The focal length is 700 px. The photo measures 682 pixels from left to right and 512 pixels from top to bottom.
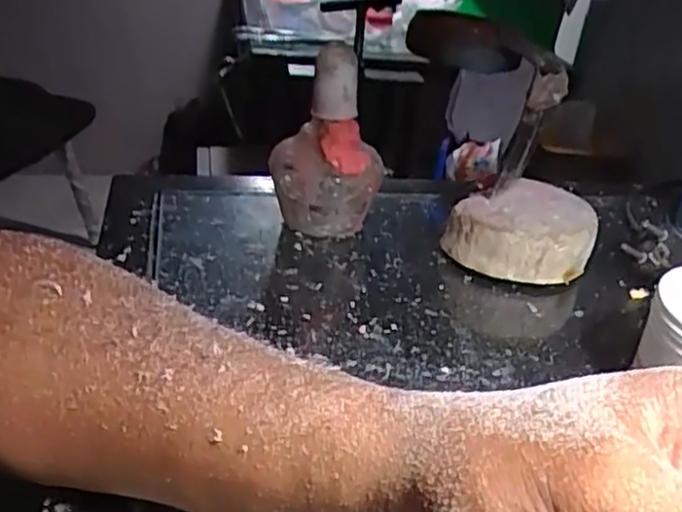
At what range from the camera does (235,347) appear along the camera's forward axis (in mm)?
227

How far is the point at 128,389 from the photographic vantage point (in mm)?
227

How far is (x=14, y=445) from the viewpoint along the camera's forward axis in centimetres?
24.4

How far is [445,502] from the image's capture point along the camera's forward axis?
16.5 centimetres

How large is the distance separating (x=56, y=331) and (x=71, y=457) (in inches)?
1.70

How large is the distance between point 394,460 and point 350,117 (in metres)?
0.291

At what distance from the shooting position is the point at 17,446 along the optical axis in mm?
244

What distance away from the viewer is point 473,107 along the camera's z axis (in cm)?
89.2

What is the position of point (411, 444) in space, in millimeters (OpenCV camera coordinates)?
(18, 49, 181)

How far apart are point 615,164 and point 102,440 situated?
79.3 centimetres

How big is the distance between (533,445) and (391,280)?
266 mm

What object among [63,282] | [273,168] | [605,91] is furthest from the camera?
[605,91]

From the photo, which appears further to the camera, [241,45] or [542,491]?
[241,45]

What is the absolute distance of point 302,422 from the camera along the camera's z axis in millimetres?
201

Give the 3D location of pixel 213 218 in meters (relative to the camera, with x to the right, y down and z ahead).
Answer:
(-0.087, -0.026, 0.478)

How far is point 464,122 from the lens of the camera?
916mm

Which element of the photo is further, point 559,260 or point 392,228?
point 392,228

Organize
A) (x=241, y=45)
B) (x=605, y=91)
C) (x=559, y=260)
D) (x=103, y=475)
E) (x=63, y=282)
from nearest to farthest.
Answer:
(x=103, y=475) < (x=63, y=282) < (x=559, y=260) < (x=605, y=91) < (x=241, y=45)

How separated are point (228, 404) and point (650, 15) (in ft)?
2.976

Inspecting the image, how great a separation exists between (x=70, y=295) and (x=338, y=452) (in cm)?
12.5

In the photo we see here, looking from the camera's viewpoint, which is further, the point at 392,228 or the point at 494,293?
the point at 392,228

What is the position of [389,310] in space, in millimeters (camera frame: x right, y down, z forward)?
(28, 31, 397)

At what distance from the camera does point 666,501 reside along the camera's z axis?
0.141 metres
